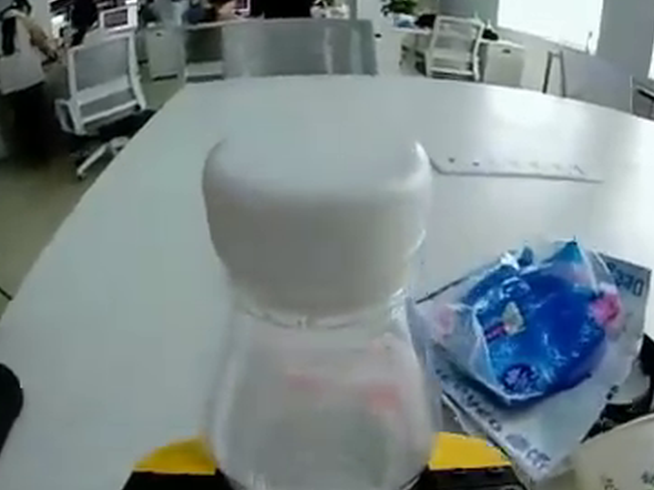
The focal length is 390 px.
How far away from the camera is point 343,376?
6.5 centimetres

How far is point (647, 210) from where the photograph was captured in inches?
16.23

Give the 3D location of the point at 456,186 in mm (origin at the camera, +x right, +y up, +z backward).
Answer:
(148, 68, -421)

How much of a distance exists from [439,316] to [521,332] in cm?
5.4

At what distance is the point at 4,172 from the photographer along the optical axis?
96.60 inches

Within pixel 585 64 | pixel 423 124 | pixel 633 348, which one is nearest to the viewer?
pixel 633 348

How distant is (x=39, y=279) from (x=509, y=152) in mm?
615

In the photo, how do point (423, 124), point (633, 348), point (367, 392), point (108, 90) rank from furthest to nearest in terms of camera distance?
point (108, 90), point (423, 124), point (633, 348), point (367, 392)

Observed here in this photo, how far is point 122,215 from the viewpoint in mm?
368

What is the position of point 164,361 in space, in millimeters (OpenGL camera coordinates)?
(-103, -73, -221)

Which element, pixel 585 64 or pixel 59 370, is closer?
pixel 59 370

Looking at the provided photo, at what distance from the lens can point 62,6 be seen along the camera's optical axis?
224.0 centimetres

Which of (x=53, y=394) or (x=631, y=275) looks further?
(x=631, y=275)

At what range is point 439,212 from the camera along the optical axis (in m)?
0.371

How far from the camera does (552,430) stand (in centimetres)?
16.1

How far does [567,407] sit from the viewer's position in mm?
172

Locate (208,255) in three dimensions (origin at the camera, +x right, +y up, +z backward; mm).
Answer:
(-99, -8, -311)

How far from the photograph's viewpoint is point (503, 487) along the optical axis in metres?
0.067

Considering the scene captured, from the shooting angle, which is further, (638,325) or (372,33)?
(372,33)

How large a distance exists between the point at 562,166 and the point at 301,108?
1.479 feet

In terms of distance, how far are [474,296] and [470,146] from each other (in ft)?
1.259

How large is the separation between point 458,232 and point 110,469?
33.1 centimetres

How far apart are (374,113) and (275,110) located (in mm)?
173
